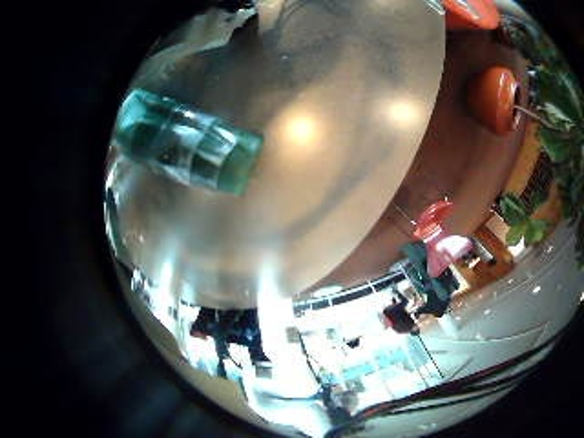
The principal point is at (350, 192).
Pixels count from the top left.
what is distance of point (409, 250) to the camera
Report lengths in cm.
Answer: From where the picture was taken, point (409, 250) is about 210.9 cm away.
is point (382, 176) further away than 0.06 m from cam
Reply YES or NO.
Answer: YES
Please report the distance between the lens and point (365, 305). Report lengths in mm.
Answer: Point (365, 305) lies at roughly 2517 mm from the camera.
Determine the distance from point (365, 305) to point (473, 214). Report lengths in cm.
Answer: Measured in 3D, the distance from point (365, 305) to point (473, 214) is 350.5 cm.
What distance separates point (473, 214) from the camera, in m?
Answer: The range from the camera to point (473, 214) is 2.796 m.
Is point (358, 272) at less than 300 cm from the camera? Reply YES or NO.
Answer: YES
